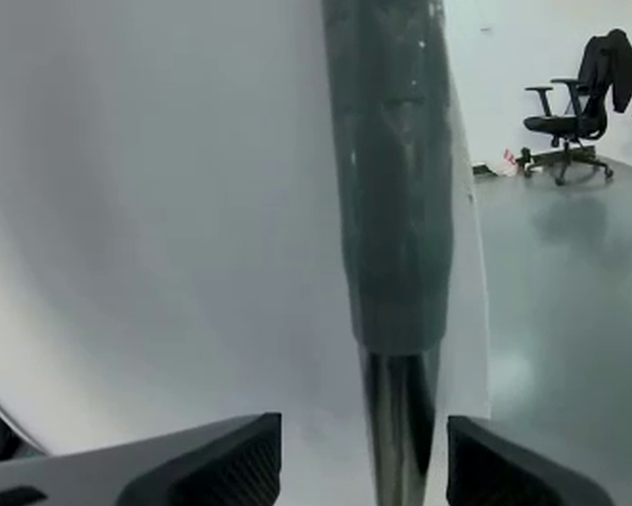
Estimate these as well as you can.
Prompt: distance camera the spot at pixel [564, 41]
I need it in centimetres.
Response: approximately 170 centimeters

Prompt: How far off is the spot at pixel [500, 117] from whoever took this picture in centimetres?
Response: approximately 225 centimeters

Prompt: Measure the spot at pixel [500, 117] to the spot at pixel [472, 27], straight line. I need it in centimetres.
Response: approximately 87 centimeters

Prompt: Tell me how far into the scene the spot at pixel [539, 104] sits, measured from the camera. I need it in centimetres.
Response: approximately 205 centimeters

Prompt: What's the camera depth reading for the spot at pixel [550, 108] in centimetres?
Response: approximately 198 centimeters

